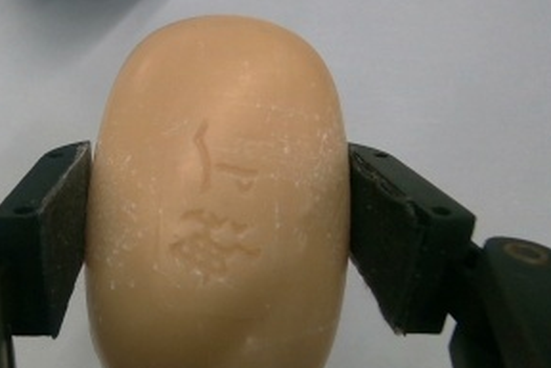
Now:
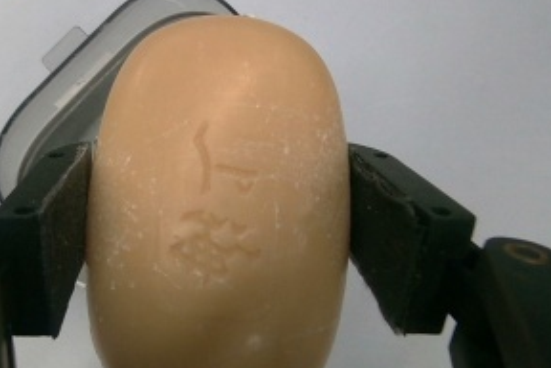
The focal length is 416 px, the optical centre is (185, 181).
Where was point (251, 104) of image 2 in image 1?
moved
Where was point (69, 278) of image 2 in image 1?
on the gripper
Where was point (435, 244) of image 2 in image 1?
on the gripper
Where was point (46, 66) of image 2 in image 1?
out of view
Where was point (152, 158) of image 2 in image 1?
moved
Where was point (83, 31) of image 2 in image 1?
out of view
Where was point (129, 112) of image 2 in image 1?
moved
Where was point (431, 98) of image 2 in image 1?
out of view
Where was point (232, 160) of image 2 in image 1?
moved
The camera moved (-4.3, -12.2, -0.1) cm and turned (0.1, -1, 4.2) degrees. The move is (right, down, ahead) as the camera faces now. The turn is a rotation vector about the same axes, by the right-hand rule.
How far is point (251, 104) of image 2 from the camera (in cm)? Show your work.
In image 1: it moved, so can't triangulate
Estimated depth ≈ 8.8 cm
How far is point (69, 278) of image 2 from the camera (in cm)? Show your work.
In image 1: it moves with the camera, so can't triangulate
Estimated depth ≈ 8.7 cm
